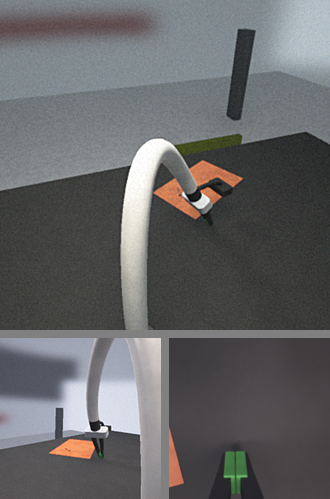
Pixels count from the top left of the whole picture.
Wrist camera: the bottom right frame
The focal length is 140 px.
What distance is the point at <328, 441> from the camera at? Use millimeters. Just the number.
138

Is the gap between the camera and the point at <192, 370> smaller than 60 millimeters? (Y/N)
N

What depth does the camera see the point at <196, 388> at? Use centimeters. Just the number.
11.5

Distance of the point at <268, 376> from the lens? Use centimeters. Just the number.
12.7

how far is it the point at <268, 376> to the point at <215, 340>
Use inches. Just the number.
2.2

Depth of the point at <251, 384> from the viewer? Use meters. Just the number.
0.124

